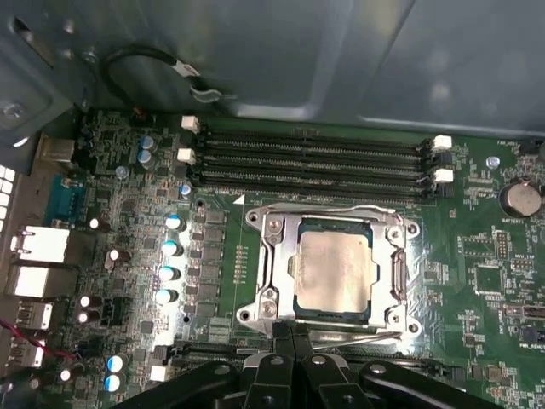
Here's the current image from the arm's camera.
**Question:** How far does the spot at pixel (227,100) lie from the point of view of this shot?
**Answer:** ~8.0 inches

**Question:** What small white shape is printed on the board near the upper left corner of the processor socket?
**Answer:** A triangle.

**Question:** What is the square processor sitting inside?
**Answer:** A silver metal socket frame.

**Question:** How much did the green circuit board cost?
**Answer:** The photo can't show that.

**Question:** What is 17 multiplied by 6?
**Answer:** 17 multiplied by 6 is 102.

